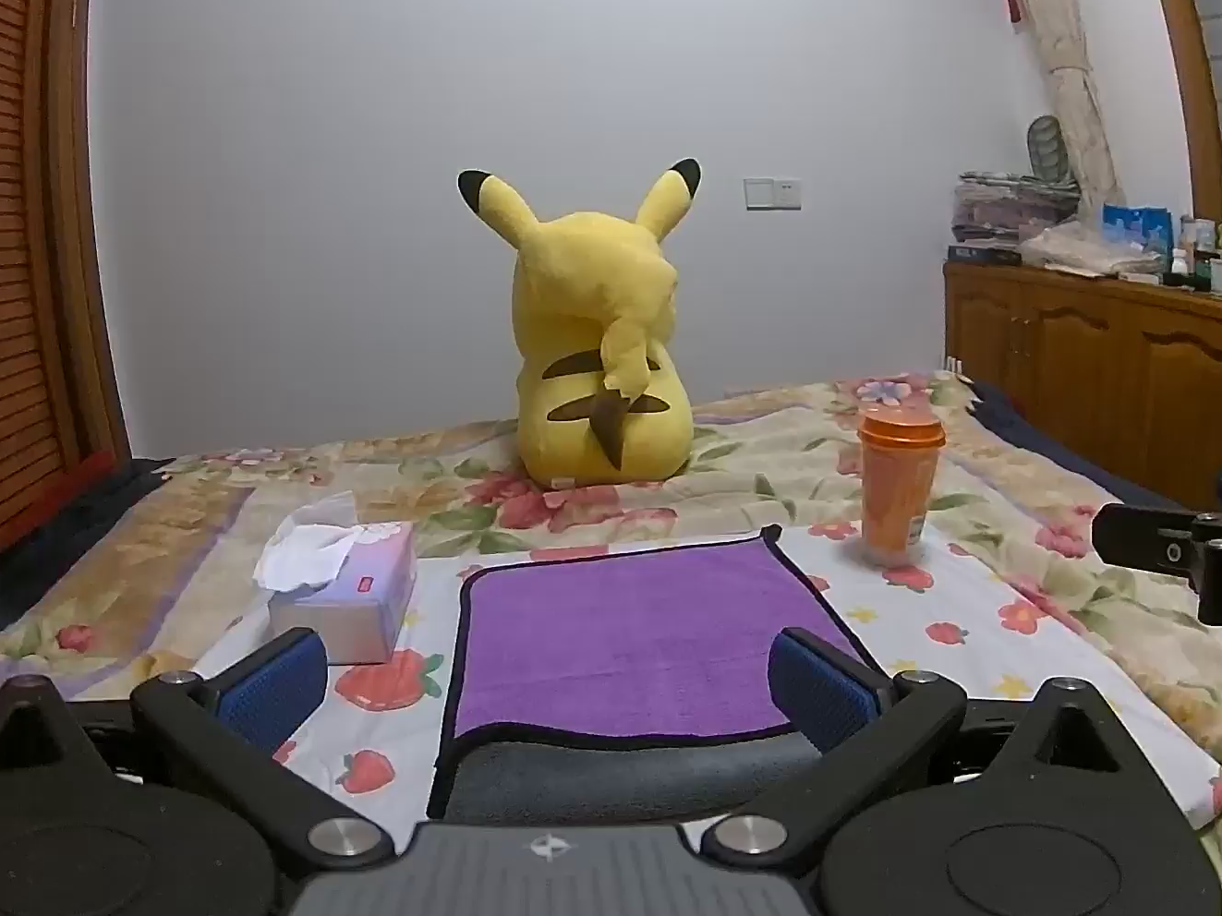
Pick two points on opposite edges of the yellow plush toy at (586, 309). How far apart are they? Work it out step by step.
Physical size ≈ 35.1 cm
Opposite edges: (581, 212), (595, 483)
Size in the image = √((595 − 581)² + (483 − 212)²) = 271 px
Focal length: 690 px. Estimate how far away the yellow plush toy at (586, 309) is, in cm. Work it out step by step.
Depth = focal length × physical size / size in the image = 690 × 35.1 / 271 = 89.4 cm
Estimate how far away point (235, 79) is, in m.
1.541
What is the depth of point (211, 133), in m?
1.584
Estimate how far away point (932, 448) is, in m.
0.530
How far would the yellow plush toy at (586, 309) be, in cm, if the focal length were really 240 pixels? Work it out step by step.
Depth = focal length × physical size / size in the image = 240 × 35.1 / 271 = 31.1 cm
